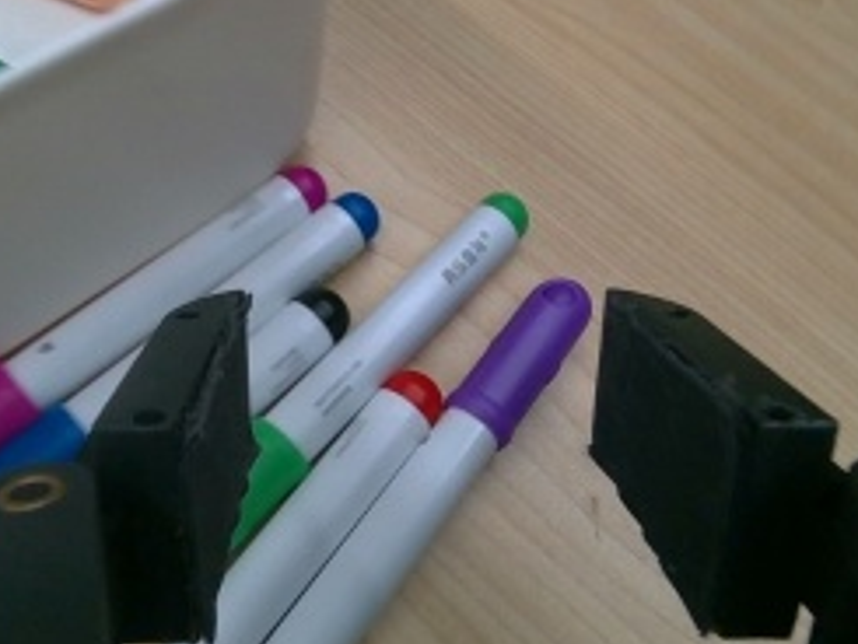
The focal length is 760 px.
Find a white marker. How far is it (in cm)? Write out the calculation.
Position in the image: (337, 509)
Endpoints: (263, 528), (317, 573)
Apparent size = √((317 - 263)² + (573 - 528)²) = 70 px
Actual size ≈ 1.4 cm
Distance = focal length · actual size / apparent size = 760 · 1.4 / 70 = 15.2 cm
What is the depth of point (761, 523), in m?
0.071
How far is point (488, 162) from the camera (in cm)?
22.0
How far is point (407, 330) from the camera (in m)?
0.180
